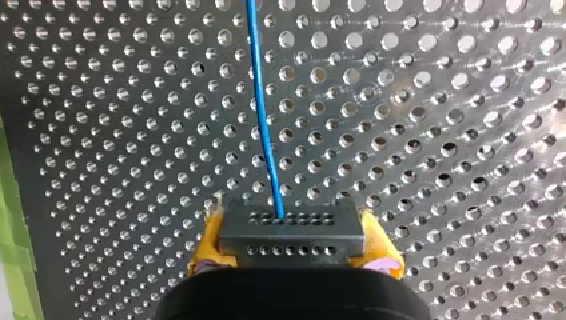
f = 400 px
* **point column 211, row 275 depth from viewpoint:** 3.2 inches.
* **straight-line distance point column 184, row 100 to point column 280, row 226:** 7.3 inches.
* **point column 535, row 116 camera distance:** 8.7 inches.
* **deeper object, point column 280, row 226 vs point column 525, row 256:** Point column 525, row 256.
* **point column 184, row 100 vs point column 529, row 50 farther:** Point column 184, row 100.
